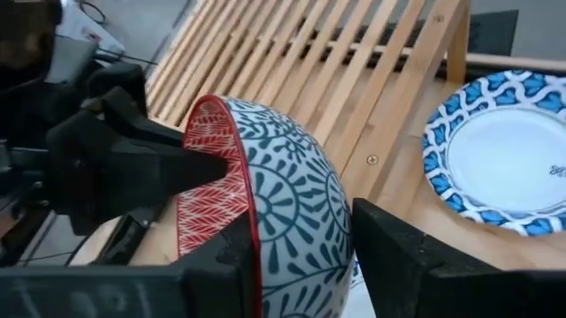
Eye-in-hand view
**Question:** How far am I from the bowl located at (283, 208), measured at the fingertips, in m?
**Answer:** 0.030 m

